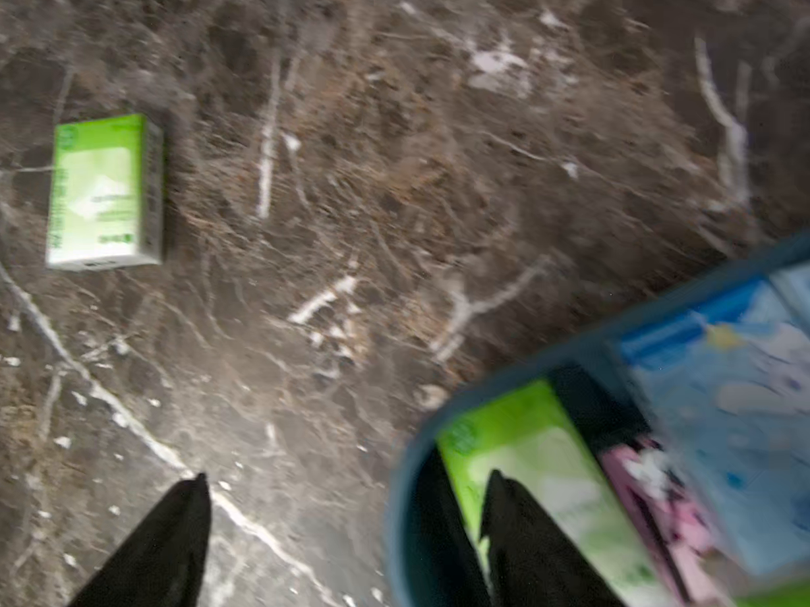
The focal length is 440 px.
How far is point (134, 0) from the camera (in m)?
0.276
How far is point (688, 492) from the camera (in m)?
0.160
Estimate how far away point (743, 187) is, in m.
0.198
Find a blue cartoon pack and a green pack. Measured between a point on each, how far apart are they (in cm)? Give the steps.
Blue cartoon pack: at (797, 472), depth ≈ 13.2 cm
Green pack: at (107, 154), depth ≈ 22.9 cm
Offset across the image ≈ 27.9 cm
Depth offset = 22.9 - 13.2 = 9.7 cm
Distance = sqrt(offset across the image^2 + depth offset^2) = sqrt(27.9^2 + 9.7^2) = 29.5 cm
